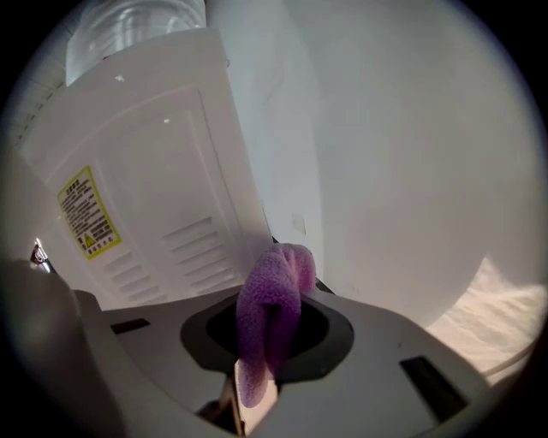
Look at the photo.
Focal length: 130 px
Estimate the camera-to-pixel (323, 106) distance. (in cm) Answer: Approximately 24.5 cm
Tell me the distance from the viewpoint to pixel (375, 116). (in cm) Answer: Approximately 16.5 cm
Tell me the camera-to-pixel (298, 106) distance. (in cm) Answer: Approximately 30.7 cm
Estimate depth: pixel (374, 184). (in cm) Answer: Approximately 23.3 cm
